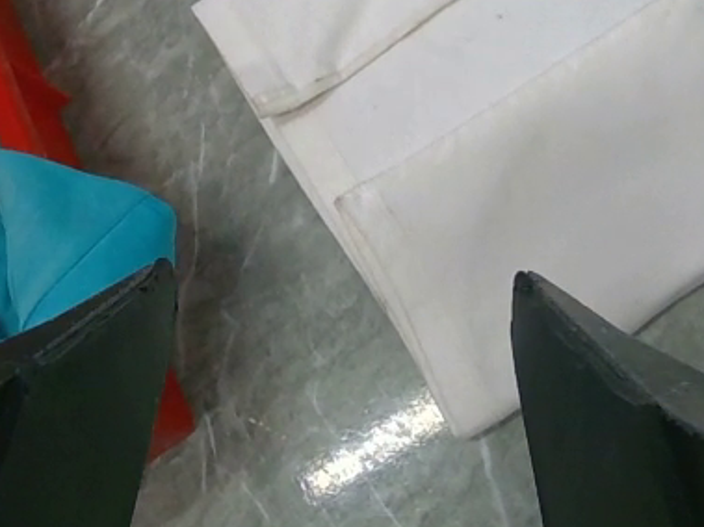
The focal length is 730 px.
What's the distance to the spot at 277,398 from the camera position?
0.341 meters
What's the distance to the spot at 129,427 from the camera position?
0.125 meters
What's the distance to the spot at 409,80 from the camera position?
0.351 meters
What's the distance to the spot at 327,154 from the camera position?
0.356 meters
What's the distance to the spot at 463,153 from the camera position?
0.332 meters
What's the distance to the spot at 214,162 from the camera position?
0.381 meters
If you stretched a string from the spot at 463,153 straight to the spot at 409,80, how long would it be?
0.049 meters
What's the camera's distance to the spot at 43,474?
0.095 meters
